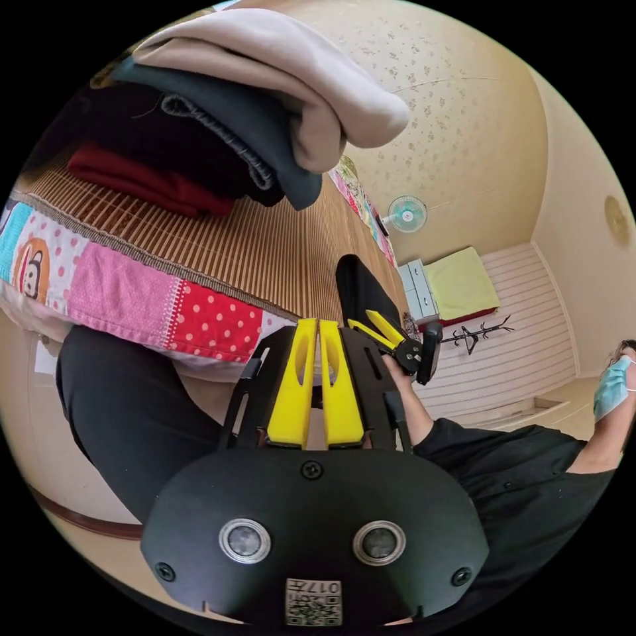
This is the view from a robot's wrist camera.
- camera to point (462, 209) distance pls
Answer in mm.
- About 1605 mm
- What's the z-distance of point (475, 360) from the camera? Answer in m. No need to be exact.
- About 2.18 m
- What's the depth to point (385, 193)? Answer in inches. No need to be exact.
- About 62 in
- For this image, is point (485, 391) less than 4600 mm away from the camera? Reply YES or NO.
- YES
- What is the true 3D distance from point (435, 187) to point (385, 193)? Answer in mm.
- About 568 mm
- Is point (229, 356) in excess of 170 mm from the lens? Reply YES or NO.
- YES
